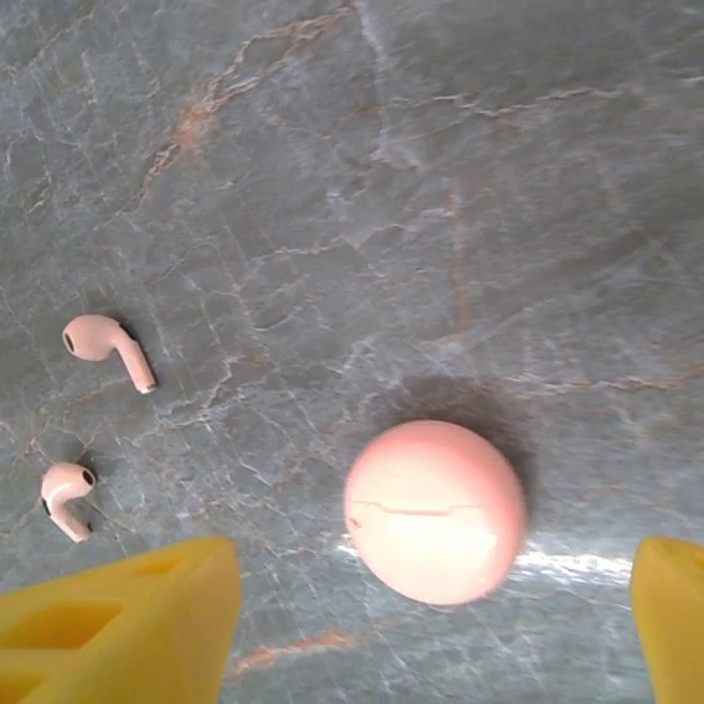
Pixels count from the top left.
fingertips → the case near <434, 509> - 4.8cm
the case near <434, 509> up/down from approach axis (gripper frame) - down by 2.5cm
